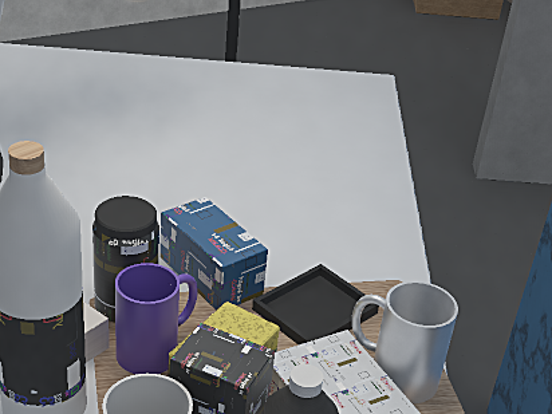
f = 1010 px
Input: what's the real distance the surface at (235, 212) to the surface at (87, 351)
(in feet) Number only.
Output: 1.1
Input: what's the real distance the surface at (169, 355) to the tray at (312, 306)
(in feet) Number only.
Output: 0.7
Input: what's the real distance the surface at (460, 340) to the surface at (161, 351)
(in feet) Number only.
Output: 4.8
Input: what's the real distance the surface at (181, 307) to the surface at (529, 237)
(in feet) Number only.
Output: 5.9
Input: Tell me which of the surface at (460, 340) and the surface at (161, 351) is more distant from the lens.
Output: surface at (460, 340)
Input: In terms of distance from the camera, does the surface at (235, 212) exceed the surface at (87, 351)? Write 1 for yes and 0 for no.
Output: 1
